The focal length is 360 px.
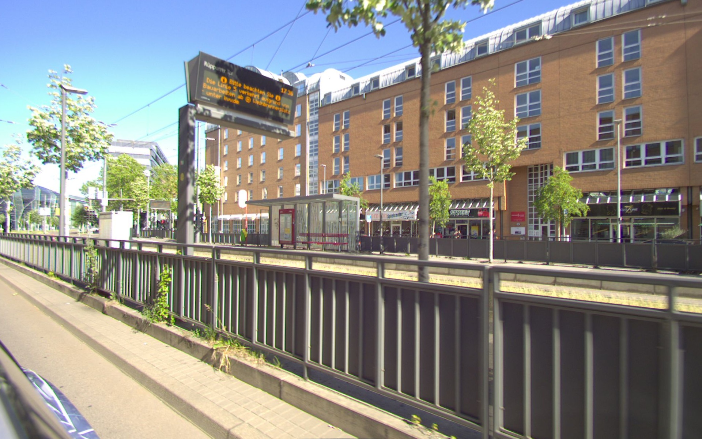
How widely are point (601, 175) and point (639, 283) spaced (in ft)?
77.6

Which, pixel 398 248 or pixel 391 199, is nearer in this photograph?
pixel 398 248

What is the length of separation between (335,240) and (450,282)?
973 cm

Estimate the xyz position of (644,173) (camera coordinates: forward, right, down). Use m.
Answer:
(26.09, 21.37, -3.14)

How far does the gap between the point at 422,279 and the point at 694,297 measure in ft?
19.6

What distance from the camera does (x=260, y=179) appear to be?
57.3 m

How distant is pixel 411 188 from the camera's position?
38.9 meters

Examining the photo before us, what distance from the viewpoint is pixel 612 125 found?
1146 inches

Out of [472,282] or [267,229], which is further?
[267,229]

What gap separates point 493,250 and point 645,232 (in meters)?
21.6

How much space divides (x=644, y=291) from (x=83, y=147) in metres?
14.9

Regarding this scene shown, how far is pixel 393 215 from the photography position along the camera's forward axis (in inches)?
1564

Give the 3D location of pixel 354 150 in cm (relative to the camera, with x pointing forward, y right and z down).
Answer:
(4427, 110, -795)

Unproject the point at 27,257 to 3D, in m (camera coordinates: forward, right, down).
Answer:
(10.84, -9.43, 1.14)

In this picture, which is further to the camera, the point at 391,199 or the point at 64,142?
the point at 391,199

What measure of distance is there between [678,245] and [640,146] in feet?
68.5

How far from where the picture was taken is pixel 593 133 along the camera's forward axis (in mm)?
28183

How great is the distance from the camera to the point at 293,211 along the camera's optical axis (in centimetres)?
2129

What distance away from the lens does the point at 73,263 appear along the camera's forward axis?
24.4 ft

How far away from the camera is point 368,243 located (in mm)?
17981

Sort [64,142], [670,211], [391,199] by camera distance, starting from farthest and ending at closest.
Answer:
1. [391,199]
2. [670,211]
3. [64,142]

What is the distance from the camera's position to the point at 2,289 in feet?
28.8

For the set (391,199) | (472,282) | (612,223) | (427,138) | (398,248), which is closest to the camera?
(427,138)
